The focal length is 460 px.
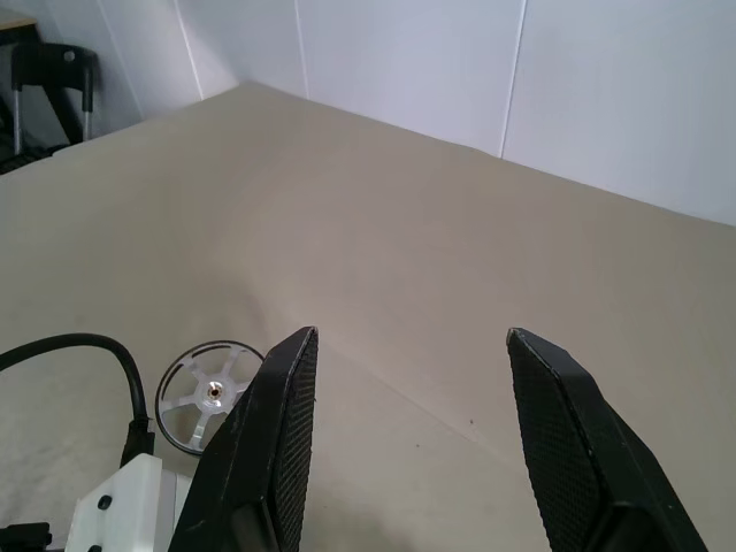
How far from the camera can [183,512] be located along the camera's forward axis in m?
0.062

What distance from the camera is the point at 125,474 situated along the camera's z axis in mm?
179

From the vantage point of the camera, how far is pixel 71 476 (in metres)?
0.312

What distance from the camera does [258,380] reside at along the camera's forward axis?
0.266 feet

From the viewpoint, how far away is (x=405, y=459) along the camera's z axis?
306mm

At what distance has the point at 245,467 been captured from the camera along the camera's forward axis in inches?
2.59

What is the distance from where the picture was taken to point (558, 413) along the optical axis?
3.05 inches

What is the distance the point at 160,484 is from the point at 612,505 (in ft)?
0.545

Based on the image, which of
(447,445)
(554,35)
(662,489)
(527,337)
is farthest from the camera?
(554,35)

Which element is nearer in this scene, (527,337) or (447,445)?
(527,337)

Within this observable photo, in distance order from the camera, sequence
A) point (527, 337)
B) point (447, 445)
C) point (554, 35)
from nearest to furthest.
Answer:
point (527, 337) < point (447, 445) < point (554, 35)

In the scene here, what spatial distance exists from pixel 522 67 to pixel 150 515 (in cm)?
58.4

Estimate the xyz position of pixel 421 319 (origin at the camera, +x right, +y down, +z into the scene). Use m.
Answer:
(0.053, 0.039, 0.409)

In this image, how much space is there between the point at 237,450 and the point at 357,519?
0.242 metres

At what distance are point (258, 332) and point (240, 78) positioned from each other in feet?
2.365

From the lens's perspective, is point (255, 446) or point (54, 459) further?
point (54, 459)

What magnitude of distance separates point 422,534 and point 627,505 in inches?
9.47

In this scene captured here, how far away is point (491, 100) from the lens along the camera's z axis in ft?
1.968

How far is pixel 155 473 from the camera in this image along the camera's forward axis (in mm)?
175

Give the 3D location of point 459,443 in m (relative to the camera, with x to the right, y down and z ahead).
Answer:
(0.067, 0.116, 0.314)

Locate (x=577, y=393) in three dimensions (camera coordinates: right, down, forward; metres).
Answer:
(0.037, 0.020, 0.077)

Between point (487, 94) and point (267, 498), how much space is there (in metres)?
0.629

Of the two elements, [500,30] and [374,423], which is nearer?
[374,423]
